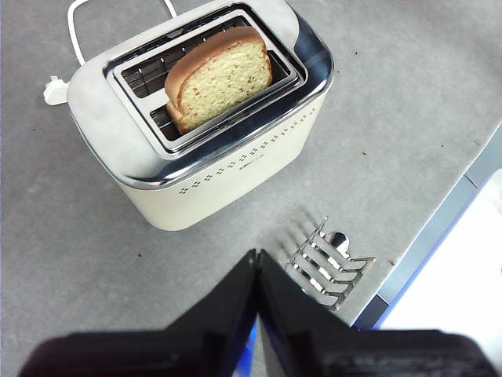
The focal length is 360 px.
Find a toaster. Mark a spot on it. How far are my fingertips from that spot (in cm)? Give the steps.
Where the fingertips would meet: pixel (259, 274), depth ≈ 12.3 cm
Toaster: pixel (178, 178), depth ≈ 31.1 cm
Forward = object depth − fingertip depth = 31.1 − 12.3 = 18.8 cm
Right of the fingertips ≈ -7.0 cm
Down from the fingertips ≈ -3.9 cm
Straight-line distance = √(forward² + right² + down²) = √(18.8² + (-7.0)² + (-3.9)²) = 20.4 cm
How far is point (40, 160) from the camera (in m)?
0.491
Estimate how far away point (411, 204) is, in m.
0.515
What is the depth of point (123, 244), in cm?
46.1
